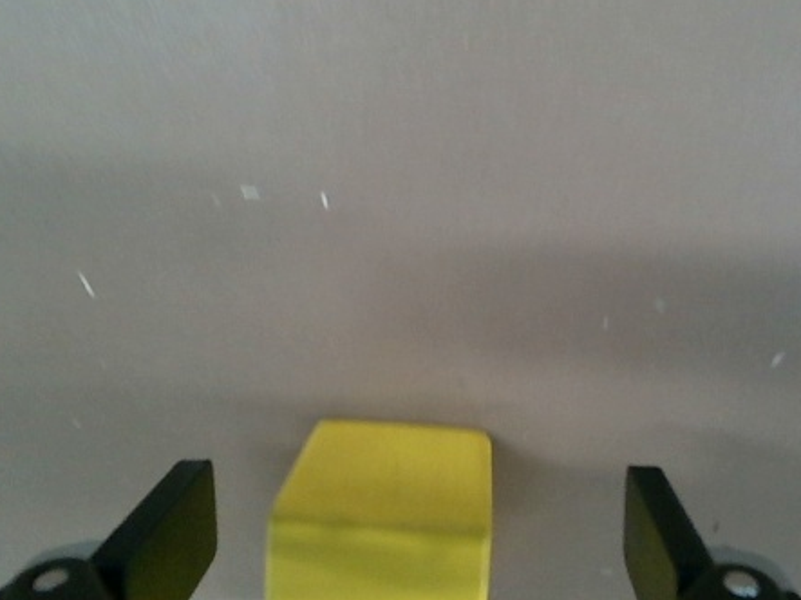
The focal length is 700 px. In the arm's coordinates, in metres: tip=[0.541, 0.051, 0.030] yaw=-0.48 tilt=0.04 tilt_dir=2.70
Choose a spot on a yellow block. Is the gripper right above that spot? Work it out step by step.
Yellow block: at (382, 515)
Going straight down, the gripper lands at: (433, 450)
Gap right in the picture ≈ -0.010 m
Gap up in the picture ≈ -0.005 m
Picture right, in the arm's axes = (cos(yaw), sin(yaw)) = (cos(-0.48), sin(-0.48)) = (0.887, -0.462)
Picture up, in the arm's axes = (-sin(yaw), cos(yaw)) = (0.462, 0.887)
Move = gap right * picture right + gap up * picture up = -0.010 * (0.887, -0.462) + (-0.005) * (0.462, 0.887) = (-0.011, 0.000) m
New position = tip + move = (0.541, 0.051) + (-0.011, 0.000) = (0.530, 0.051) m
Length of the move = sqrt((-0.011)^2 + 0.000^2) = 0.011 m
Lined up (within 0.02 m)? 0.011 < 0.02, so yes
